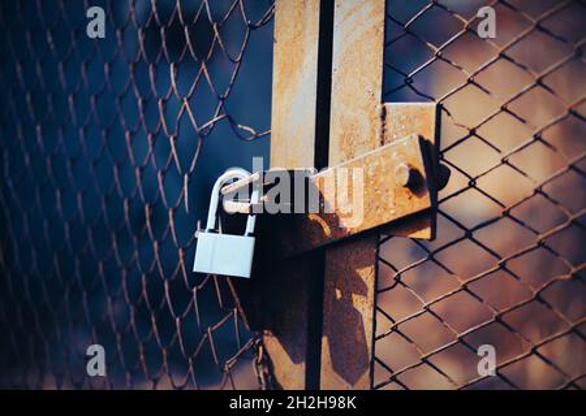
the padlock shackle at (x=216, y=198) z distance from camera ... 65.6 cm
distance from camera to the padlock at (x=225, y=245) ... 64.3 cm
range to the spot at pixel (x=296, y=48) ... 66.5 cm
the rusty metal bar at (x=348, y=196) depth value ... 62.6 cm
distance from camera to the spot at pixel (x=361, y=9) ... 63.3 cm
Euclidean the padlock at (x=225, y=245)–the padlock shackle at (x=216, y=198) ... 4.0 cm
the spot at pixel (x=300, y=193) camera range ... 64.8 cm
